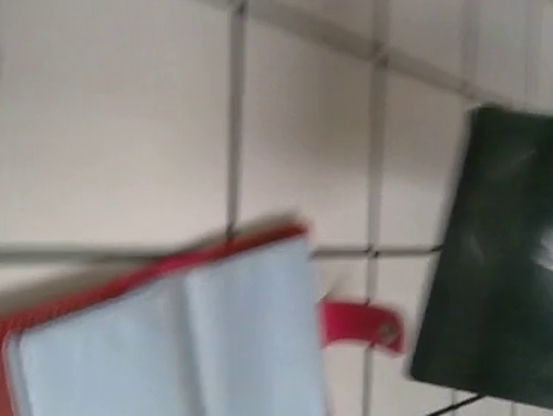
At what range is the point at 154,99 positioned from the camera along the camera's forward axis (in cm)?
21.0

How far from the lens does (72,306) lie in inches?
7.17

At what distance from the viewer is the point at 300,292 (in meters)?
0.26

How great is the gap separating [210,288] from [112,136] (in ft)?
0.23

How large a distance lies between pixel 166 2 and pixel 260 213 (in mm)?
89

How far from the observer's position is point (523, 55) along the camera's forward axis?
1.495 ft

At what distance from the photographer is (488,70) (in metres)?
0.41

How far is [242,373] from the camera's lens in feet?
0.76

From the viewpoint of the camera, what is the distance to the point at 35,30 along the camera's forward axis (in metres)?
0.18

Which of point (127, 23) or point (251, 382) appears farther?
point (251, 382)

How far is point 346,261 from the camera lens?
0.29 meters

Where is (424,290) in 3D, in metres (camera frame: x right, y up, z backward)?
(0.086, -0.048, -0.351)

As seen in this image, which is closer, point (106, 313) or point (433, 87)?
point (106, 313)

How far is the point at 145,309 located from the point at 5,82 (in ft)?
0.28

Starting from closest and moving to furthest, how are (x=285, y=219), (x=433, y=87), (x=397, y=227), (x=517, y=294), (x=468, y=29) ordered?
(x=517, y=294) → (x=285, y=219) → (x=397, y=227) → (x=433, y=87) → (x=468, y=29)

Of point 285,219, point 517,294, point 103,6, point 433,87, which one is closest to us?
point 517,294

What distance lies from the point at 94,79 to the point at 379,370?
8.35 inches

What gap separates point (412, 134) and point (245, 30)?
13.4cm

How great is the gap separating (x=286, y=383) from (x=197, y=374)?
0.165ft

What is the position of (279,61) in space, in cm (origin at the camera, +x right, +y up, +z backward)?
(0.1, 6.2, -26.0)

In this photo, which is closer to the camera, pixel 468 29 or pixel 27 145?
pixel 27 145

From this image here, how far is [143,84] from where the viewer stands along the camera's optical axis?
20.7 cm

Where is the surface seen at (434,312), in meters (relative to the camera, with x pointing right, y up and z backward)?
(0.047, -0.031, -0.178)
